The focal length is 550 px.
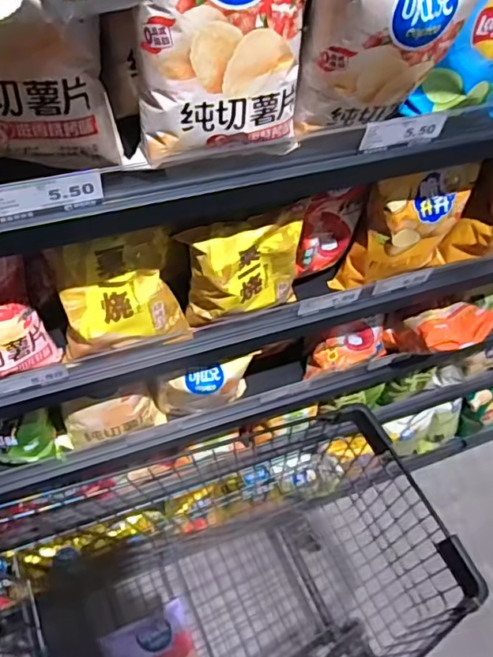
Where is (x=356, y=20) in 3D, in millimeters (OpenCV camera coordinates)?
(80, -223, 374)

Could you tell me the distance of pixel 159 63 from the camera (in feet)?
1.249

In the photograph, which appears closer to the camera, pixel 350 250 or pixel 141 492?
pixel 350 250

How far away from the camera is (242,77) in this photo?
396 millimetres

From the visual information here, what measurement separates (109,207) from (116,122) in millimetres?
78

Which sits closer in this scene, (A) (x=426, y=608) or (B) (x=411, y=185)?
(B) (x=411, y=185)

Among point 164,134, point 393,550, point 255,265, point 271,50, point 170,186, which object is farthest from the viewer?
point 393,550

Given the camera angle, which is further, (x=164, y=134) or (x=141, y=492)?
(x=141, y=492)

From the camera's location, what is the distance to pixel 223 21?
1.179ft

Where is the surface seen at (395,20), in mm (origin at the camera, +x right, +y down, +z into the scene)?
(108, -224, 377)

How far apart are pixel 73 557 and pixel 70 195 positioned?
882 millimetres

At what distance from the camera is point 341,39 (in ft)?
1.296

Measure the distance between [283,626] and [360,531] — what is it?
0.327 m

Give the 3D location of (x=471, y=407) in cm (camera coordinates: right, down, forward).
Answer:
(56.0, 19.1, 140.9)

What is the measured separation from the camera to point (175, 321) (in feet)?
2.220

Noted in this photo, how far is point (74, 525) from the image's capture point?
1123 millimetres

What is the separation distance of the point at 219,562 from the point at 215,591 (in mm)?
55

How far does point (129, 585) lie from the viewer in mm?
1129

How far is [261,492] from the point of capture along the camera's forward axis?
1278 millimetres

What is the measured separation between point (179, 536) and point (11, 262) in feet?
2.696

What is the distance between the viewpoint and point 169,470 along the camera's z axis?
3.835 feet

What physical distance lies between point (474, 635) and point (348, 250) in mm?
1162

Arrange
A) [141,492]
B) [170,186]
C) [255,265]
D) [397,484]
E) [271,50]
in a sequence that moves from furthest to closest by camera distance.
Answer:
[141,492] > [397,484] > [255,265] > [170,186] > [271,50]
